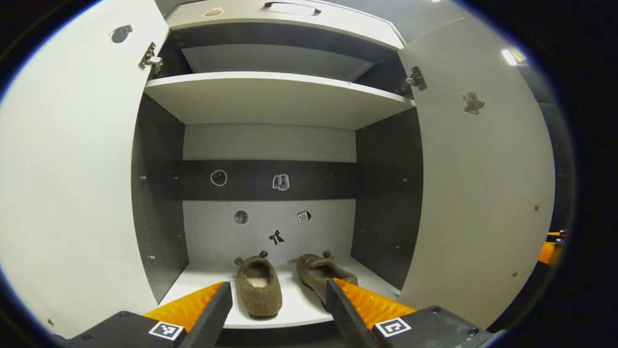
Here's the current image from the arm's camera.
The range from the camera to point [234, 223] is 47.6 cm.
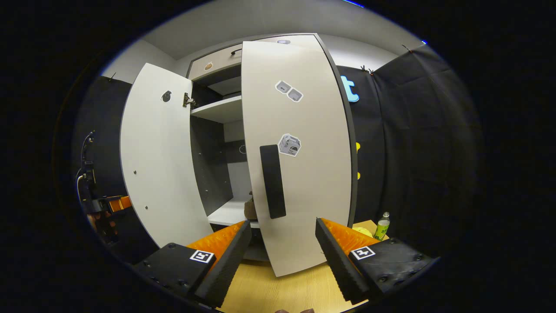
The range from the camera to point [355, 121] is 89.8 cm.
